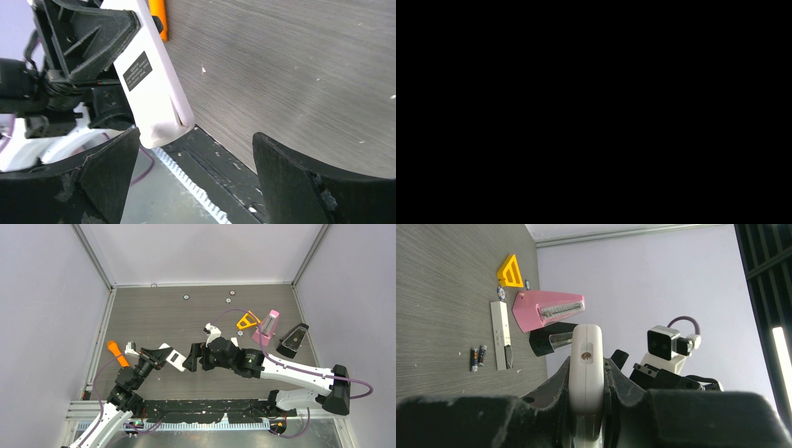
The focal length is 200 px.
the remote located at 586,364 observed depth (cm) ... 10.3
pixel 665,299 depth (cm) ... 90.1
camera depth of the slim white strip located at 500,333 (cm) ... 44.1
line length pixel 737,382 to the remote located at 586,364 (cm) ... 97.4
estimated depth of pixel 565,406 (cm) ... 9.2
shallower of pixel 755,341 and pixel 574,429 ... pixel 574,429
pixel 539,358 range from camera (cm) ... 75.2
